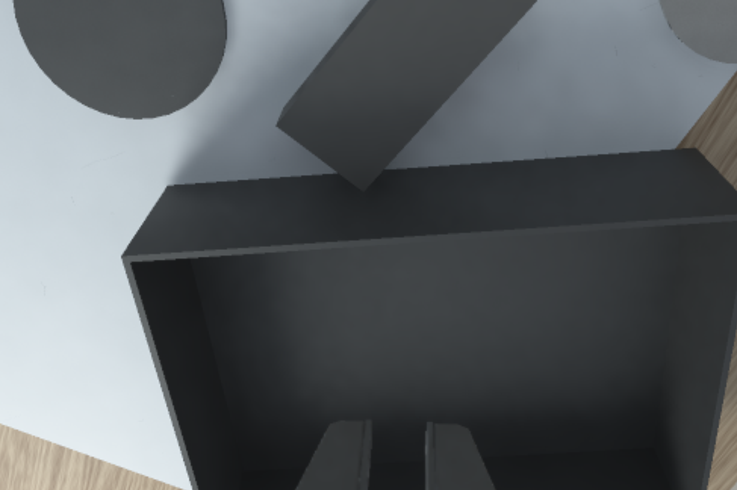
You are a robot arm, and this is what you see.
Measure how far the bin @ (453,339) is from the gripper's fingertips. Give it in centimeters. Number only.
30.5
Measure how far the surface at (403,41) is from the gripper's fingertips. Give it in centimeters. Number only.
23.0
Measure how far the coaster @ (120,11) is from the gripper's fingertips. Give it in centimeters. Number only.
28.6
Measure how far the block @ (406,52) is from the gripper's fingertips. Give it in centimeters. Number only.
22.9
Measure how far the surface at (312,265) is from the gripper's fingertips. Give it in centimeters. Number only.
28.2
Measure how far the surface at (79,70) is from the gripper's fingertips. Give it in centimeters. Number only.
29.7
